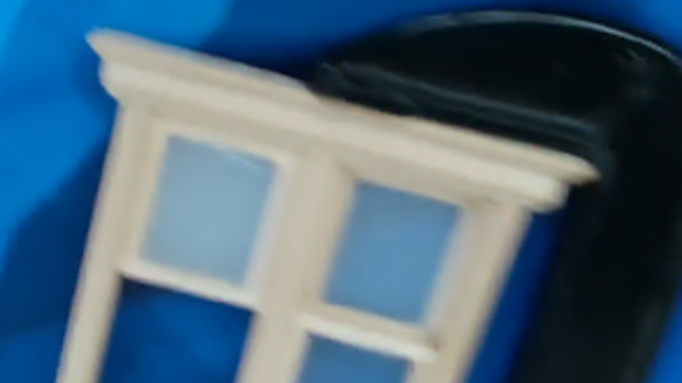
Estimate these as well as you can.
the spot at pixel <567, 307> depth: 359 millimetres.
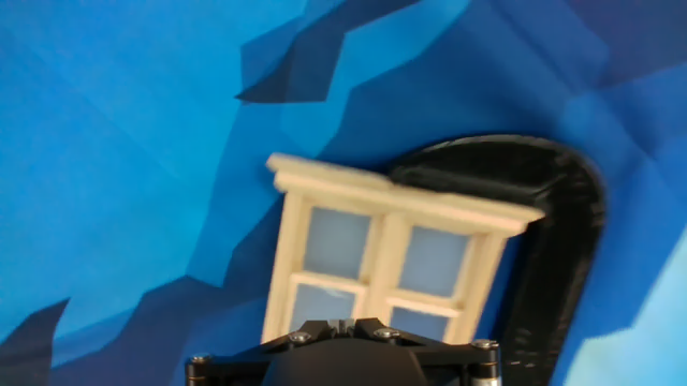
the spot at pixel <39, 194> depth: 312 millimetres.
